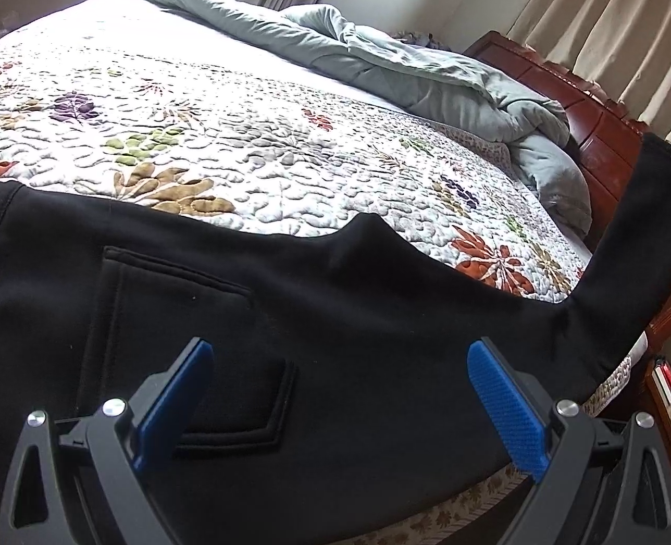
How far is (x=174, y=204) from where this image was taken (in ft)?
0.746

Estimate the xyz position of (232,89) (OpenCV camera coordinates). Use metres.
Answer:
(-0.178, -0.309, 0.463)

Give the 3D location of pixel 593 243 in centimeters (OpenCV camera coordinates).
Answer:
(95.4, -9.2, 89.7)

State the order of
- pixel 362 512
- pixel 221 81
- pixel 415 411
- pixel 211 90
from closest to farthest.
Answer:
pixel 362 512 < pixel 415 411 < pixel 211 90 < pixel 221 81

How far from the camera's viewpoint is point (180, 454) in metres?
0.108

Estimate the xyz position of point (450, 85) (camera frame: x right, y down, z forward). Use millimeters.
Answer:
(347, -562, 801)

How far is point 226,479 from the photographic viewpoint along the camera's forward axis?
0.366 feet

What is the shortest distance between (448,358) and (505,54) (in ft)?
6.225

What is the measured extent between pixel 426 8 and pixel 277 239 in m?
2.441

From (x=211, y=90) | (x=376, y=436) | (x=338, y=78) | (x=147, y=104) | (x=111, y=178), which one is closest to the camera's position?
(x=376, y=436)

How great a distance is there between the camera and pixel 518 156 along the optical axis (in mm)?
850

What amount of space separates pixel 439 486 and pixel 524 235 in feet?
1.719

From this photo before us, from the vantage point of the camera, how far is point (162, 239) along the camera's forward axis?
0.164 metres

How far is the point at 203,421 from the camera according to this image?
12.4 cm

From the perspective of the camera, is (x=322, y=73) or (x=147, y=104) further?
(x=322, y=73)

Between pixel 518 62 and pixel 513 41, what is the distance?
0.176 meters

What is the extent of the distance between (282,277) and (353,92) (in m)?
0.784

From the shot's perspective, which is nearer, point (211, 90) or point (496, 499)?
point (496, 499)

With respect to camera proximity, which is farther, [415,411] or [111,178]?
[111,178]

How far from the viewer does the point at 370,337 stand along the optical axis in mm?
213

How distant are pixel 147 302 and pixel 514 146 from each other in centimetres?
107.8

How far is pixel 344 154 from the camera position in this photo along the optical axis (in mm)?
416

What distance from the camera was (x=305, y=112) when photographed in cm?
51.8
